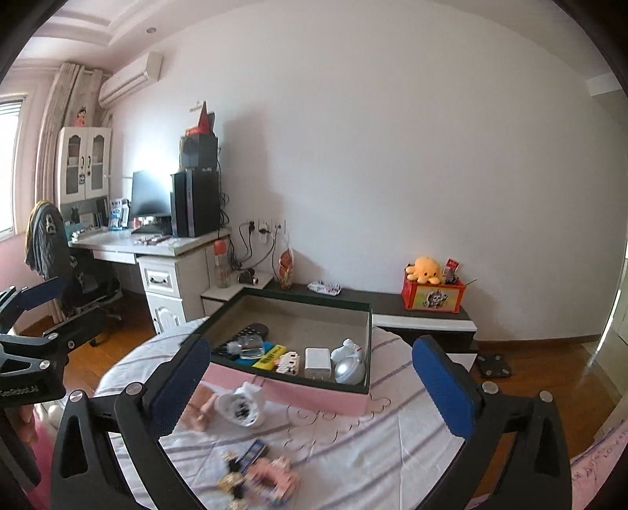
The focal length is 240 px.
Which is nearer to us in this shot, pixel (169, 387) or pixel (227, 234)? Use a full sentence. Answer: In the depth comparison of pixel (169, 387) and pixel (227, 234), the closer one is pixel (169, 387).
Distance of pixel (180, 321) from the lens? Use a full sentence. Answer: From where the picture was taken, pixel (180, 321) is about 112 centimeters away.
Is pixel (151, 327) less than 300 centimeters away from where the picture was taken? Answer: Yes
Pixel (154, 123) is how far from the camera? Use a full sentence. Answer: The camera depth at pixel (154, 123) is 137 centimeters.
Range to pixel (362, 70)? Use a full sentence. Answer: The photo places pixel (362, 70) at a depth of 104 centimeters.
Please tell me the depth of pixel (260, 203) as seen from the camera. Use a full sentence. Answer: The camera sees pixel (260, 203) at a depth of 140 centimeters.
